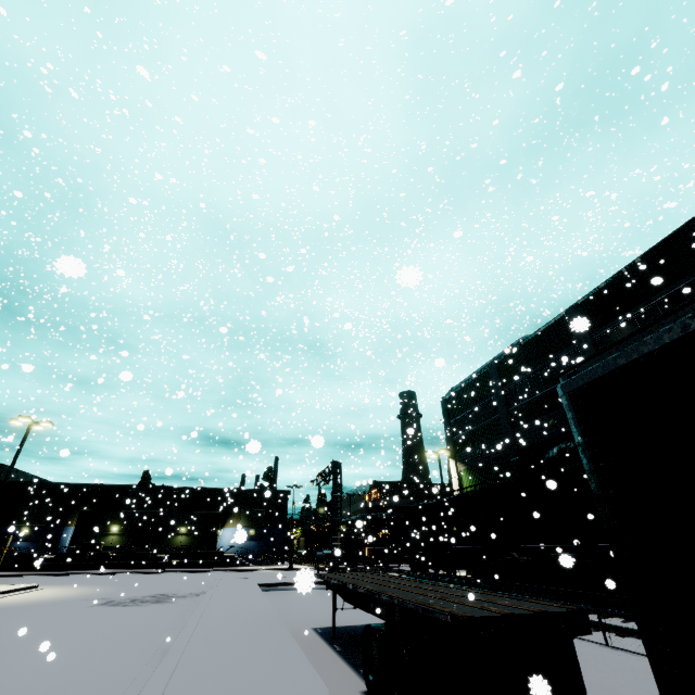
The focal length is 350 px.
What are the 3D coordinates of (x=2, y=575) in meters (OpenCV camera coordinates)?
(-34.48, 22.75, 34.75)

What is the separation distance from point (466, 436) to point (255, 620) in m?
24.0

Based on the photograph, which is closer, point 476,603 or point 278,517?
point 476,603

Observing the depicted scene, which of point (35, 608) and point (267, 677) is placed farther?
point (35, 608)

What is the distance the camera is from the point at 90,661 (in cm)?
800

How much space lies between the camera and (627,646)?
26.2 ft

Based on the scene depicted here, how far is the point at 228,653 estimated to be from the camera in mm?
7535

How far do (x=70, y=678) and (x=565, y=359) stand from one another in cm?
1140

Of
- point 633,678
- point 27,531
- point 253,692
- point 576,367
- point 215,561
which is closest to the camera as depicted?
point 576,367

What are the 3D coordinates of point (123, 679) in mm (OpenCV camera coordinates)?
(-4454, 6590, 6902)

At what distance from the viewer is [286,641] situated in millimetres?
8461

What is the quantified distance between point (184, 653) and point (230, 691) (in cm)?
295

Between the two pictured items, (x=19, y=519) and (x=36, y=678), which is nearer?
(x=36, y=678)

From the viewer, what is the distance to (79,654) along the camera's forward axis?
338 inches

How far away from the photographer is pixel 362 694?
6.64 meters

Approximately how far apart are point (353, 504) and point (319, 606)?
4505cm

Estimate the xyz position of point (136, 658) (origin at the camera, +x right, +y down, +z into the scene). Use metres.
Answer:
(-4.98, 7.34, 8.20)

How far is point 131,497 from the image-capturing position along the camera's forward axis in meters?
52.8

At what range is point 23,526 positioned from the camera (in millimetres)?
48062

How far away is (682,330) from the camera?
8.78 feet

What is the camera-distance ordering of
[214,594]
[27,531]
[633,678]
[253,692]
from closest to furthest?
[253,692]
[633,678]
[214,594]
[27,531]

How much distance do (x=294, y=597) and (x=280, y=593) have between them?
2.64m

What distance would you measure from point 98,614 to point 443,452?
26.6 meters
